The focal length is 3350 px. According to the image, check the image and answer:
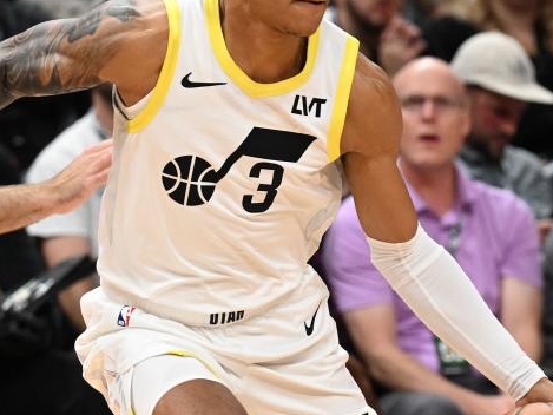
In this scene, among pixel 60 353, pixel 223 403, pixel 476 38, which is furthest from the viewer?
pixel 476 38

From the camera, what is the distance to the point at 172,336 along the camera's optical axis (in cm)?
892

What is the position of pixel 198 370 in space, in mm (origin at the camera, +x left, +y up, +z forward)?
(202, -425, 8708)

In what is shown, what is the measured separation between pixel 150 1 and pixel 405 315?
4.42 meters

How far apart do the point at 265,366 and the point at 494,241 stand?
4794 millimetres

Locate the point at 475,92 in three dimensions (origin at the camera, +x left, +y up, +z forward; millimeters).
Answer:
(-910, 525, 15323)

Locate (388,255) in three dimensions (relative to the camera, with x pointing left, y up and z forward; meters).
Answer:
(-0.32, -0.14, 9.50)

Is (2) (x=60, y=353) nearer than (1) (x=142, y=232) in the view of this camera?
No

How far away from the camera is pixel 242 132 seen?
897 cm

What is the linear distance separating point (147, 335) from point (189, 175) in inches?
17.5

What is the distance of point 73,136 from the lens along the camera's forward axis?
14.1m

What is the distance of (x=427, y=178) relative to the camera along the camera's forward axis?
13.8 meters

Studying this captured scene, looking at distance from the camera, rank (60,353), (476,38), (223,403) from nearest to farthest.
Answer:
1. (223,403)
2. (60,353)
3. (476,38)

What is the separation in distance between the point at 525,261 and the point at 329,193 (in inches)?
178

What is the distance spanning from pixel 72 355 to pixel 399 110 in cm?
427

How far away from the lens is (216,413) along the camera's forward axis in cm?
844

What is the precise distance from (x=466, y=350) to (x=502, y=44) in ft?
20.0

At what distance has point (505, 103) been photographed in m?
15.4

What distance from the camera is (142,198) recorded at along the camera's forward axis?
906 centimetres

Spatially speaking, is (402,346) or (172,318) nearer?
(172,318)

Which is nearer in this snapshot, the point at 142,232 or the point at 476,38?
the point at 142,232

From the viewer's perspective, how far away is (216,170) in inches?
353

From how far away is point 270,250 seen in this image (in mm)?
9181
